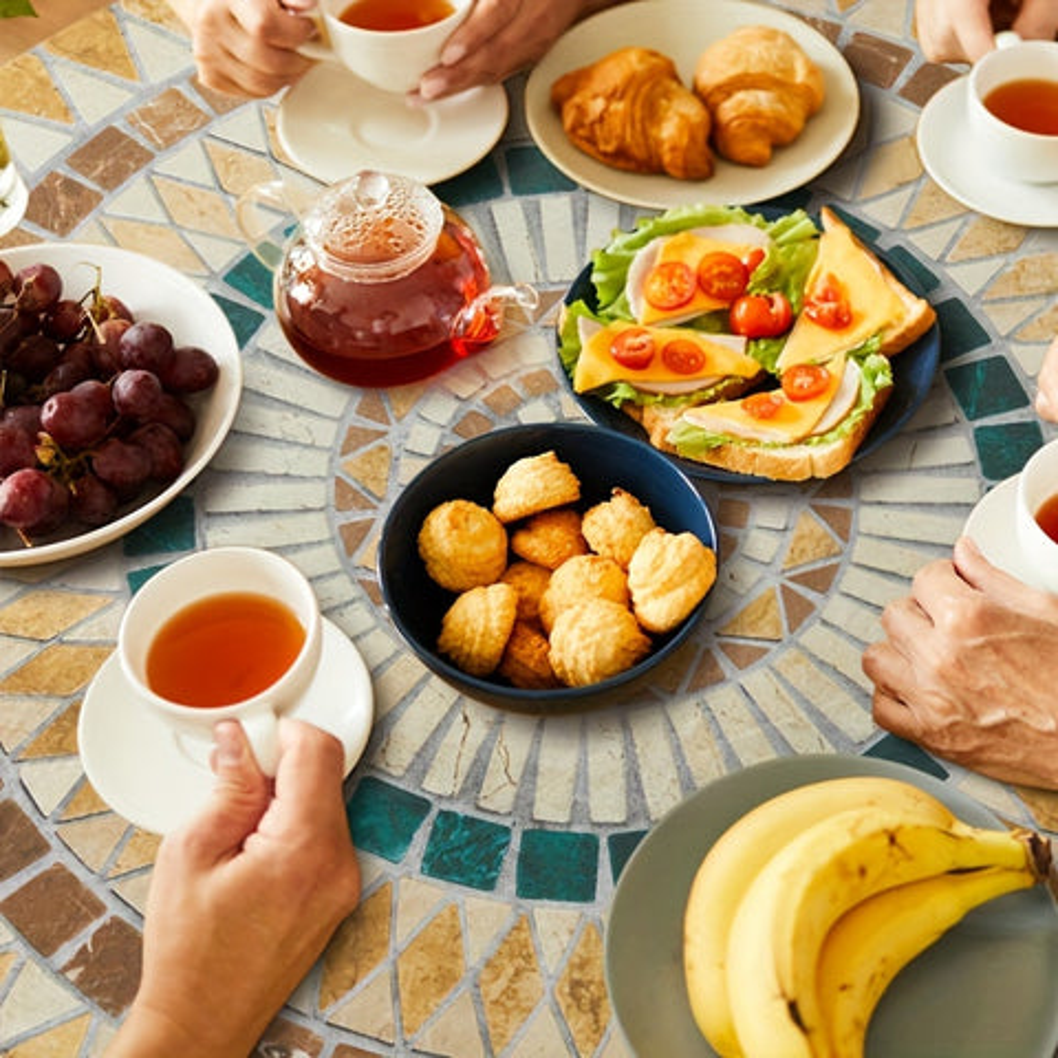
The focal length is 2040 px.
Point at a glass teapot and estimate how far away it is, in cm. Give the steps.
Pixel: (378, 278)
Endpoints: (236, 210), (499, 331)
Span in pixels = √((499 - 236)² + (331 - 210)²) = 289 px
Real span ≈ 15.4 cm
Distance from the camera = focal length × real span / span in pixels = 2040 × 15.4 / 289 = 108.7 cm
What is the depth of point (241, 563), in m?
0.963
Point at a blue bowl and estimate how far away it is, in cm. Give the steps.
Pixel: (477, 486)
Endpoints: (393, 613), (675, 468)
Span in pixels = √((675 - 393)² + (613 - 468)²) = 317 px
Real span ≈ 16.1 cm
Distance from the camera = focal length × real span / span in pixels = 2040 × 16.1 / 317 = 103.6 cm
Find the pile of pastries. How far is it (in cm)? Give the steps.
Pixel: (558, 578)
Endpoints: (426, 569), (710, 587)
Span in pixels = √((710 - 426)² + (587 - 569)²) = 285 px
Real span ≈ 13.9 cm
Distance from the camera = focal length × real span / span in pixels = 2040 × 13.9 / 285 = 99.5 cm
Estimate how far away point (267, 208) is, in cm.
116.6
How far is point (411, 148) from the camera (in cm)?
120.6
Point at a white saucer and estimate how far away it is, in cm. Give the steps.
Pixel: (168, 770)
Endpoints: (84, 770), (371, 691)
Span in pixels = √((371 - 84)² + (770 - 691)²) = 298 px
Real span ≈ 14.3 cm
Distance from the camera = focal length × real span / span in pixels = 2040 × 14.3 / 298 = 97.9 cm
